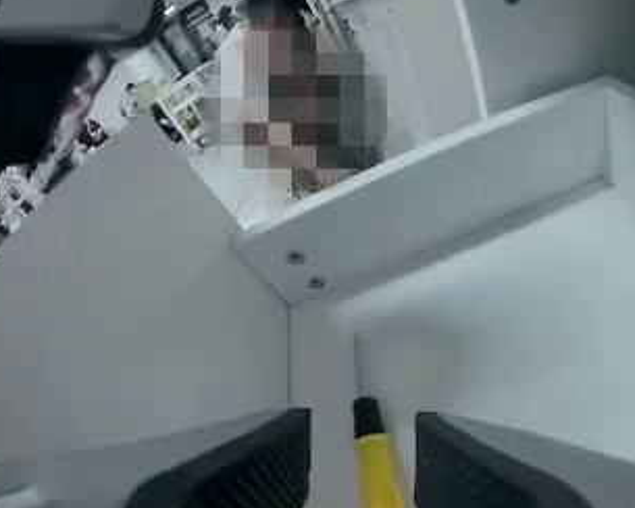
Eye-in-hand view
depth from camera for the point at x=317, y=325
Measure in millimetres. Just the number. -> 250
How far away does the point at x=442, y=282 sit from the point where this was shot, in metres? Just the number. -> 0.218
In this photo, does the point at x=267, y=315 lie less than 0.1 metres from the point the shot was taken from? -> No
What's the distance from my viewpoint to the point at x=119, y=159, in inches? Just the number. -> 6.7
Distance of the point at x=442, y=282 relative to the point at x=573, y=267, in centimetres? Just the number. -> 9.4
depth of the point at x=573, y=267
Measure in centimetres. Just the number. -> 17.1
